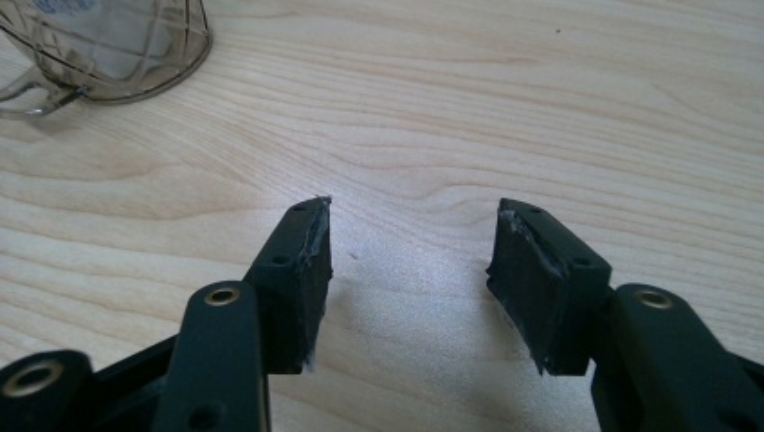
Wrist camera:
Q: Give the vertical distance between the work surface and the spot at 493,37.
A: 0.0 cm
